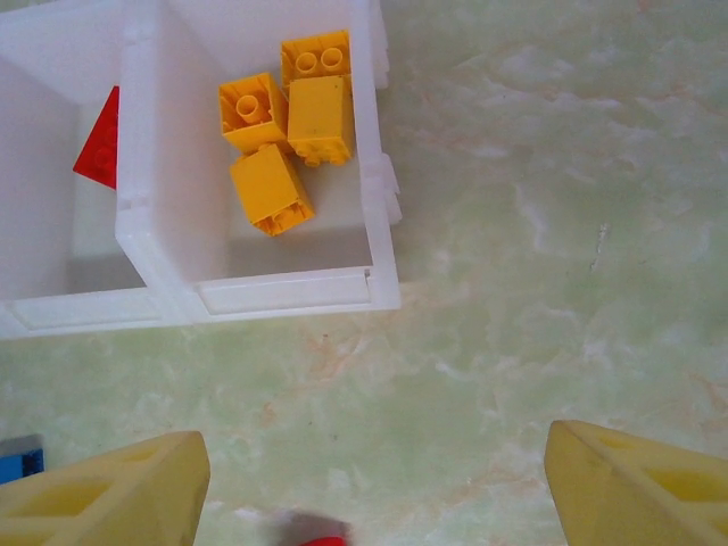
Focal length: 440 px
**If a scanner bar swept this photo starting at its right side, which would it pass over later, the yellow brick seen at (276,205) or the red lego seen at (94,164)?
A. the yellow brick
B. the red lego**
B. the red lego

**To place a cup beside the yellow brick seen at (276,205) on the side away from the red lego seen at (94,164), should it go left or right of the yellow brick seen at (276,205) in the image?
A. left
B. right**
B. right

